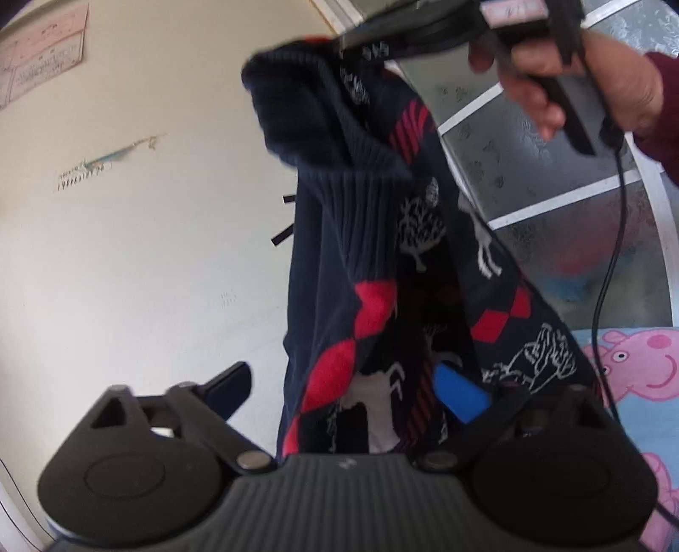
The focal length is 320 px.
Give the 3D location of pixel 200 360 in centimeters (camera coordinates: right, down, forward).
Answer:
(-26.7, 12.5, 52.1)

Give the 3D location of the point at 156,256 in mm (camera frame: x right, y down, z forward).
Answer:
(-355, -66, 510)

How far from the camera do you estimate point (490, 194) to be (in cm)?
67.9

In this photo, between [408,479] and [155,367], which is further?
[155,367]

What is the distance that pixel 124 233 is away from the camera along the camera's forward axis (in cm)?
48.6

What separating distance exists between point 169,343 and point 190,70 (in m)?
0.641

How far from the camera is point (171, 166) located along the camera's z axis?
53.6cm

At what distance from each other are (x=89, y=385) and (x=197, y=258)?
1.089ft

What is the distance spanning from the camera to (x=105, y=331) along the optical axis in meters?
0.452

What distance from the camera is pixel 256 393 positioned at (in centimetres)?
55.4

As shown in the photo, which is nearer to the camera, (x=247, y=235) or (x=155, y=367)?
(x=155, y=367)

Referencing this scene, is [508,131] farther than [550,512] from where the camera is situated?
Yes

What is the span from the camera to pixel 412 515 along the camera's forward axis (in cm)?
4.5

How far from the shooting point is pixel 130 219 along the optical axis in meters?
0.494

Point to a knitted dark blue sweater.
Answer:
(382, 255)

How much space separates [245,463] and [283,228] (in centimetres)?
59.2

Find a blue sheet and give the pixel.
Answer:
[645,408]

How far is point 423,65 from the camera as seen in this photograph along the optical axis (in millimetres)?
635

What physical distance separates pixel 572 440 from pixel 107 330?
0.635 m
